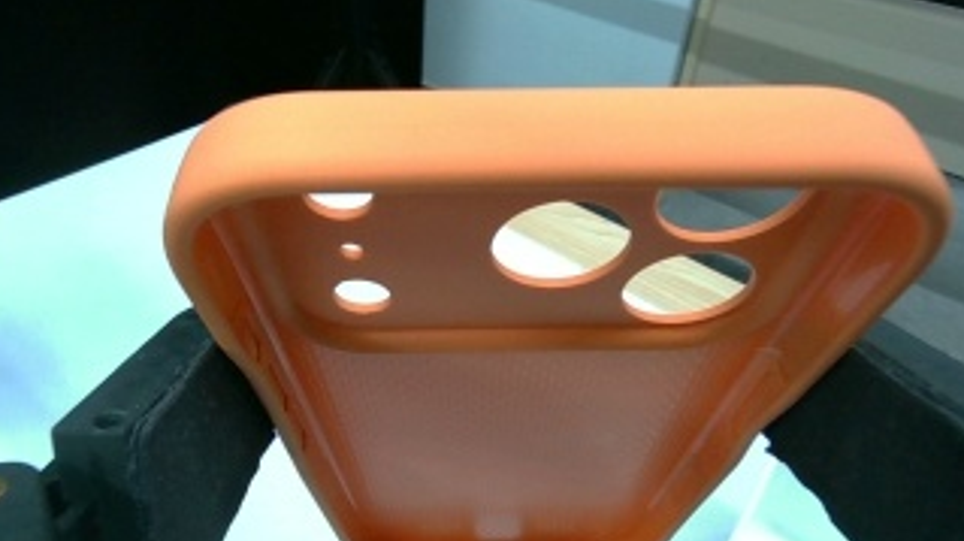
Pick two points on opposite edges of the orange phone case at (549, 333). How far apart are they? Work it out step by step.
Actual size ≈ 6.9 cm
Edge pixels: (217, 337), (860, 330)
Size in pixels = √((860 - 217)² + (337 - 330)²) = 643 px
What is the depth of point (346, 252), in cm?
7.1
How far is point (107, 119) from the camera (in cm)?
117.5
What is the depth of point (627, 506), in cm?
14.8
